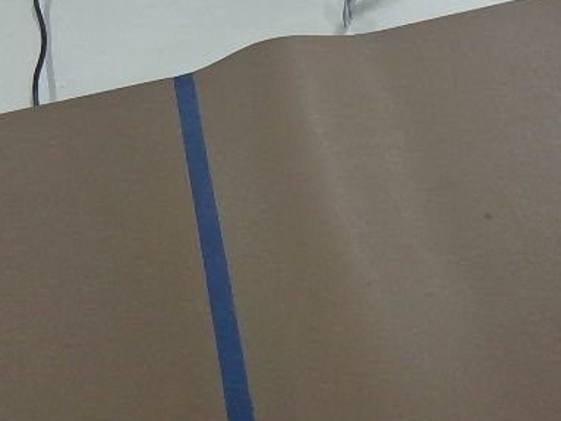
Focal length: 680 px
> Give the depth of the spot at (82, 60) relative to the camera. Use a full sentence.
Measured from the camera, the spot at (82, 60) is 19.7 in away.
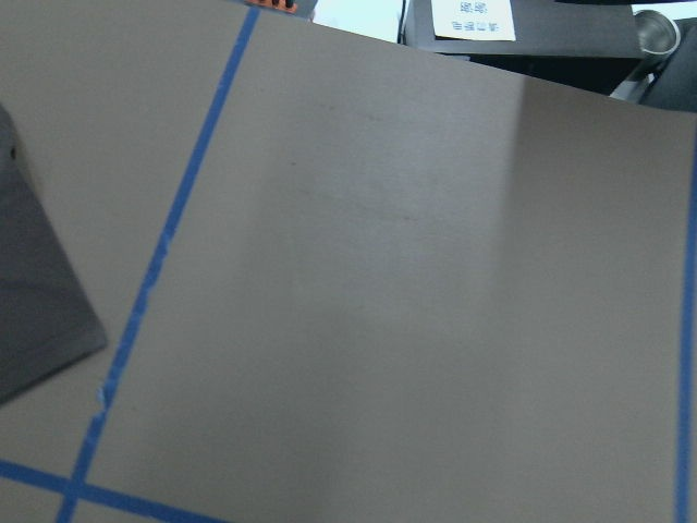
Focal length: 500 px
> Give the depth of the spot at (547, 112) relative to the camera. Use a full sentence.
Measured from the camera, the spot at (547, 112) is 17.2 in away.
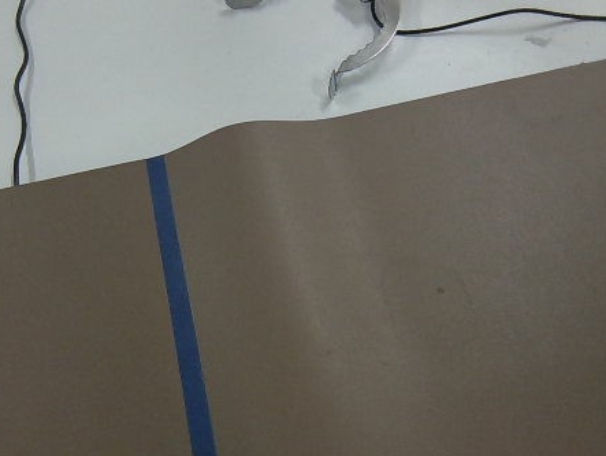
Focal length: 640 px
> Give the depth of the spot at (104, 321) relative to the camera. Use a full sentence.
Measured from the camera, the spot at (104, 321) is 11.7 in away.
